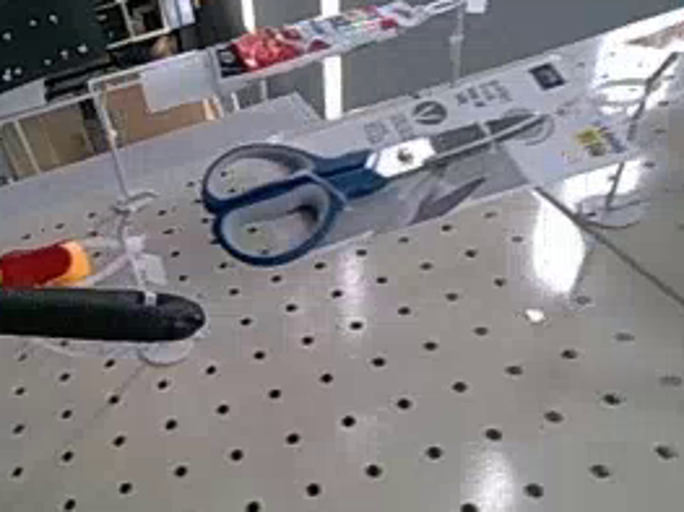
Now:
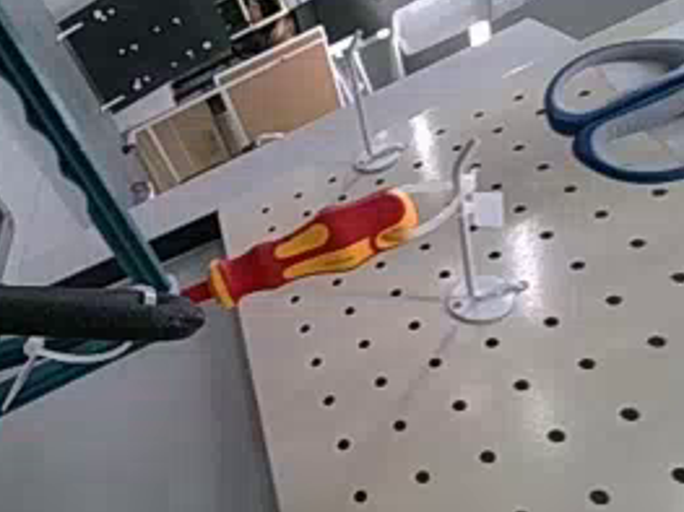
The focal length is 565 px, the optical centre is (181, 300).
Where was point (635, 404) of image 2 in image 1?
[242, 446]
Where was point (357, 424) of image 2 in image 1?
[34, 454]
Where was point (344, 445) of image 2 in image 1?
[17, 473]
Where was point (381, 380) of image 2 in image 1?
[66, 413]
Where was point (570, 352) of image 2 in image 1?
[215, 398]
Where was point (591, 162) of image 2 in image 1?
[223, 242]
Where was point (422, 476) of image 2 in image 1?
[69, 505]
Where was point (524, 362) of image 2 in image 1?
[179, 404]
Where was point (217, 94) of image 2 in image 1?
[89, 99]
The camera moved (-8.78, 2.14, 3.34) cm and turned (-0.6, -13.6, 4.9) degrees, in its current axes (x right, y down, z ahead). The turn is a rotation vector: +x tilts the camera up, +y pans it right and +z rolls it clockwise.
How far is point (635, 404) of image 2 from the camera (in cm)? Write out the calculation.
Match in image 1: (242, 446)
Lens distortion: small
With the camera's turn undone = (242, 446) rotated by (0.6, 13.6, -4.9) degrees = (397, 436)
Shift in x = 397 - 635 = -238 px
Pixels from centre = 397 - 181 = 216 px
Depth = (focal length * move right - pixels from centre * move ahead) / shift = (565 * (-8.78) - 216 * 3.34) / (-238) = (-4960.7 - 721.44) / (-238) = -5682.14 / (-238) = 23.9 cm
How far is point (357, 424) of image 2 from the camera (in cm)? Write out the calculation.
Match in image 1: (34, 454)
Lens distortion: small
With the camera's turn undone = (34, 454) rotated by (0.6, 13.6, -4.9) degrees = (184, 449)
Shift in x = 184 - 357 = -173 px
Pixels from centre = 184 - 181 = 3 px
Depth = (focal length * move right - pixels from centre * move ahead) / shift = (565 * (-8.78) - 3 * 3.34) / (-173) = (-4960.7 - 10.02) / (-173) = -4970.72 / (-173) = 28.7 cm
